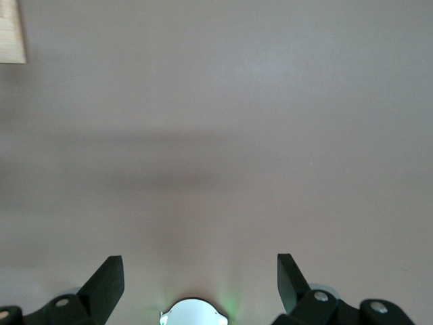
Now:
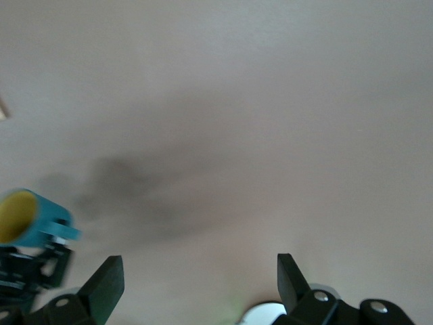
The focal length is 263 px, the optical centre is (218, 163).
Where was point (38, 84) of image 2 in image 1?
[63, 44]
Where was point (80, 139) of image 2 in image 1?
[80, 99]
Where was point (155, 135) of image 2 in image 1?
[142, 115]
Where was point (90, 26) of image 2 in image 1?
[120, 14]
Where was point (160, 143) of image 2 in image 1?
[144, 123]
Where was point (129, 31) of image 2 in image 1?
[149, 27]
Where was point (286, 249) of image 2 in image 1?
[225, 252]
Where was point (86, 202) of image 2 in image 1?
[66, 155]
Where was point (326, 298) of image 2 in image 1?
on the gripper
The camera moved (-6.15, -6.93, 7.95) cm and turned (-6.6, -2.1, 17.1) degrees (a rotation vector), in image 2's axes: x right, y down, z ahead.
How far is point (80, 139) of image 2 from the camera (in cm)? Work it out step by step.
Match in image 1: (80, 99)
Lens distortion: small
With the camera's turn undone = (80, 99) rotated by (6.6, 2.1, -17.1) degrees = (71, 111)
Shift in y = 111 - 139 = -28 px
Pixels from centre = 111 - 163 = -52 px
Depth = (focal length × move down - pixels from centre × move ahead) / shift = (263 × (-6.93) - (-52) × 7.95) / (-28) = (-1822.59 - (-413.4)) / (-28) = -1409.19 / (-28) = 50.3 cm
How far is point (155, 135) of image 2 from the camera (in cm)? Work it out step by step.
Match in image 1: (142, 115)
Lens distortion: small
With the camera's turn undone = (142, 115) rotated by (6.6, 2.1, -17.1) degrees = (135, 108)
Shift in y = 108 - 135 = -27 px
Pixels from centre = 108 - 163 = -55 px
Depth = (focal length × move down - pixels from centre × move ahead) / shift = (263 × (-6.93) - (-55) × 7.95) / (-27) = (-1822.59 - (-437.25)) / (-27) = -1385.34 / (-27) = 51.3 cm
